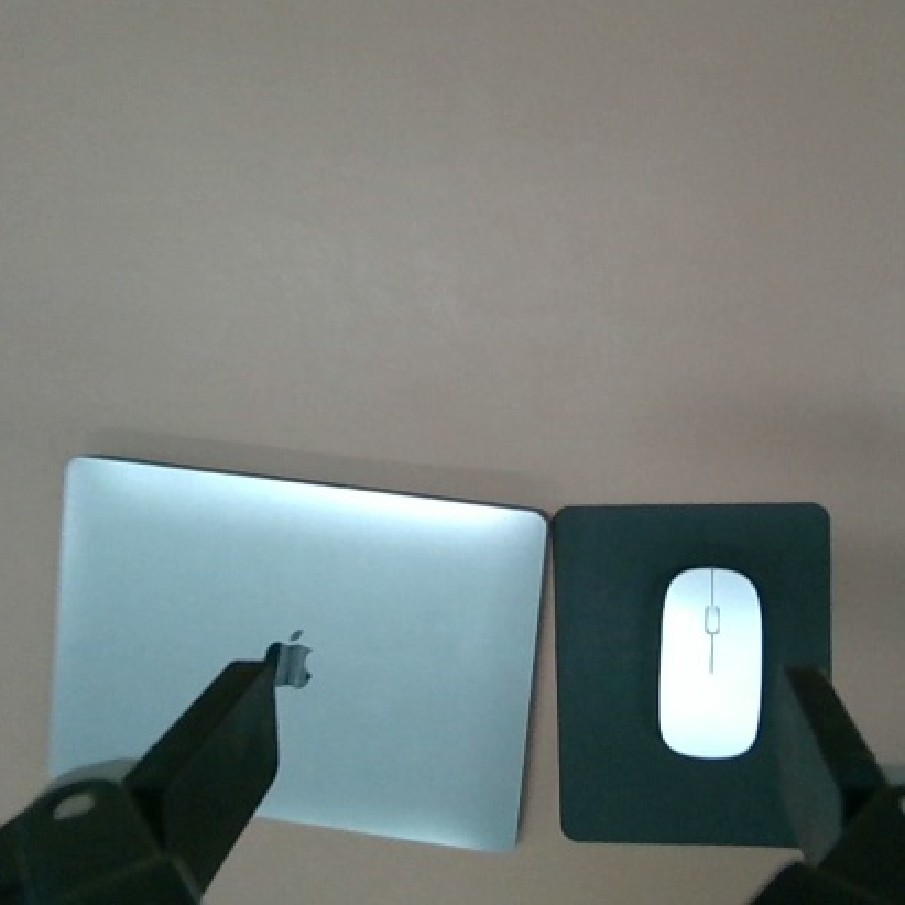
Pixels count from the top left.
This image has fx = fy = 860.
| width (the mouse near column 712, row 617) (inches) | 2.2 |
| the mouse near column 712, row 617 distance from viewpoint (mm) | 490 |
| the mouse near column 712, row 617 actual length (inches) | 4.4 |
